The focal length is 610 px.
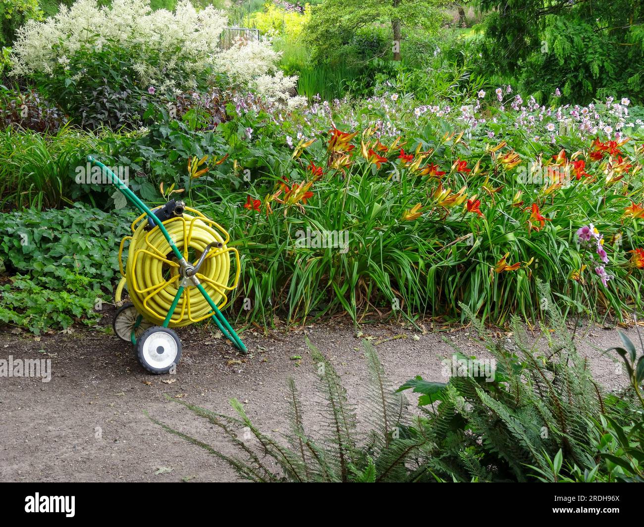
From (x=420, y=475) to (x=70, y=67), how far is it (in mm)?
7681

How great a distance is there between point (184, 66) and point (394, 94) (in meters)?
3.14

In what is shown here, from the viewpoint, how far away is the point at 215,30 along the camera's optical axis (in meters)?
8.88

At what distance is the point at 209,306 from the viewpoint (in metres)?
3.98

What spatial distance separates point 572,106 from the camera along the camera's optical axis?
1034cm

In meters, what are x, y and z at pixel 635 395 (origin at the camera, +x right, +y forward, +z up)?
(0.94, 1.82, -0.39)

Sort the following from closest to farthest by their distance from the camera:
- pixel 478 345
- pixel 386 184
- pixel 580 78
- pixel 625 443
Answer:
pixel 625 443, pixel 478 345, pixel 386 184, pixel 580 78

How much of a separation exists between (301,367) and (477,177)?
107 inches

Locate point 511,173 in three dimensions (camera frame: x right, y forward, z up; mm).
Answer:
(1737, 5582, 824)

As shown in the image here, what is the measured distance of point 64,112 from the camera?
25.4 feet

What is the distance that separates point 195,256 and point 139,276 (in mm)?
778

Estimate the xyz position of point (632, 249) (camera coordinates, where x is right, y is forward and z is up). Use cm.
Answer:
(251, 493, 11)

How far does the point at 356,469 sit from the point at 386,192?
12.1 ft

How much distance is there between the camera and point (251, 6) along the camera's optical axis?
2586 cm

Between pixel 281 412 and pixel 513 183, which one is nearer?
pixel 281 412

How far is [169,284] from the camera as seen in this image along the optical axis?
365 cm

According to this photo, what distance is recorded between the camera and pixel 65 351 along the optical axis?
13.1 ft

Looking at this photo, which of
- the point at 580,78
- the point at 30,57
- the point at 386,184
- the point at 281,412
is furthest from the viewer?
the point at 580,78

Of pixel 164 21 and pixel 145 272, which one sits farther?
pixel 164 21

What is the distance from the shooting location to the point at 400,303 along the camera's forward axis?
183 inches

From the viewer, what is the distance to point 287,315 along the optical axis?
177 inches

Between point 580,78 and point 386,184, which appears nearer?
point 386,184

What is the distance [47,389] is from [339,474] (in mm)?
2509
